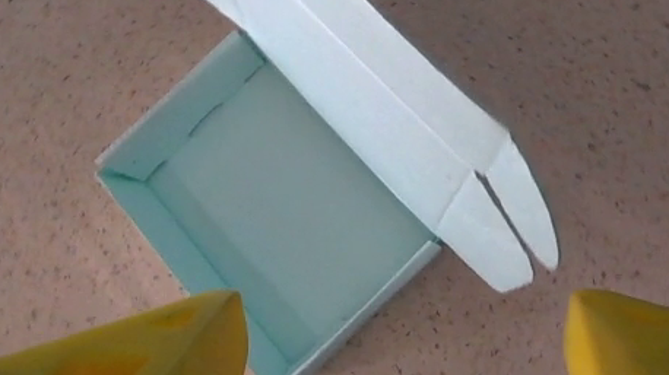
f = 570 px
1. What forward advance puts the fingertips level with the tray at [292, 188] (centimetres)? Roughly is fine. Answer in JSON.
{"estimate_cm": 20}
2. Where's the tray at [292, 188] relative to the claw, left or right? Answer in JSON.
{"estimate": "left"}
